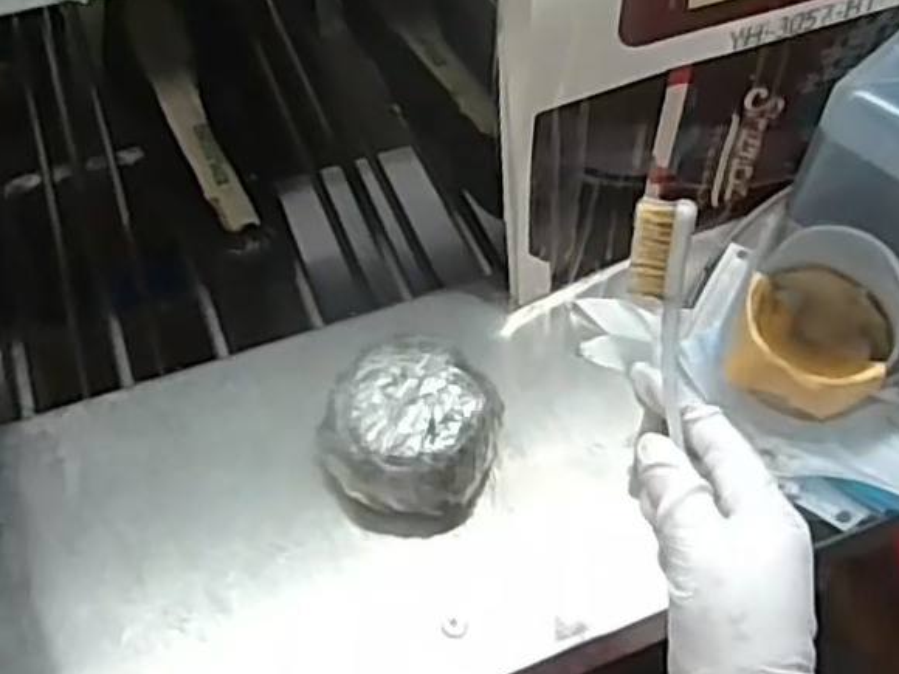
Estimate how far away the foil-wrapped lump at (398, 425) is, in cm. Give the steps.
Opposite edges: (405, 340), (405, 532)
Real size ≈ 10.7 cm
Size in pixels = 532 - 340 = 192 px
Focal length ≈ 1030 px
Distance = focal length × real size / size in pixels = 1030 × 10.7 / 192 = 57.4 cm
